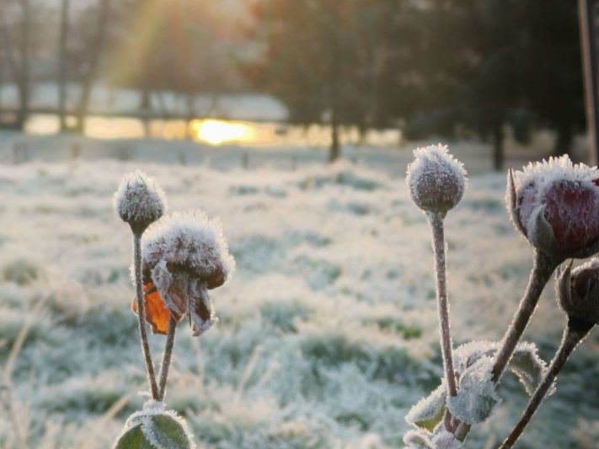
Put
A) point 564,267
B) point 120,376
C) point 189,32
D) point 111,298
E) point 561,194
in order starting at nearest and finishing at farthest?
point 561,194 → point 564,267 → point 120,376 → point 111,298 → point 189,32

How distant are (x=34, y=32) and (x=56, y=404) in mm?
19629

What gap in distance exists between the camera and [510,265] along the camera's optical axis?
3.40 metres

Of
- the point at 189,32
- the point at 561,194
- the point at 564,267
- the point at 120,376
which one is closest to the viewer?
the point at 561,194

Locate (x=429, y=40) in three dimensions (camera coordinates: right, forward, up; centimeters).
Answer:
(191, 1153, 270)

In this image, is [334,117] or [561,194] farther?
[334,117]

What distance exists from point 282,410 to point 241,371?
308mm

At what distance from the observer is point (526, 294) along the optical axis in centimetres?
26

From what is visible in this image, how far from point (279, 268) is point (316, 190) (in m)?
1.99

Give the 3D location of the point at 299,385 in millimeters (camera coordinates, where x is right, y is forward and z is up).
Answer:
(0, 2108, -429)

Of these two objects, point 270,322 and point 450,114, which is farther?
point 450,114

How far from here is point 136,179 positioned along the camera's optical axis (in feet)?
0.91

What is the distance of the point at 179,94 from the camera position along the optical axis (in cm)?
1948

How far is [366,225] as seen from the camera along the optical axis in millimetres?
3767

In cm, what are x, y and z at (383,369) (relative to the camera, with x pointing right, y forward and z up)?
(24, 226, -41)

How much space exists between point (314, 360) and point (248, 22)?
1830 cm

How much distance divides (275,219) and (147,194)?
11.7 ft

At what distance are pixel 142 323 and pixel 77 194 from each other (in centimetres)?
487

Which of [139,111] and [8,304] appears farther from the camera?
[139,111]

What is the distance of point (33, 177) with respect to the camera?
5728mm

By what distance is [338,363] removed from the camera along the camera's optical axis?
2257 millimetres

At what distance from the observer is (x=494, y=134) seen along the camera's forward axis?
11627 millimetres

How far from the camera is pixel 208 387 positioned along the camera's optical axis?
2.06m
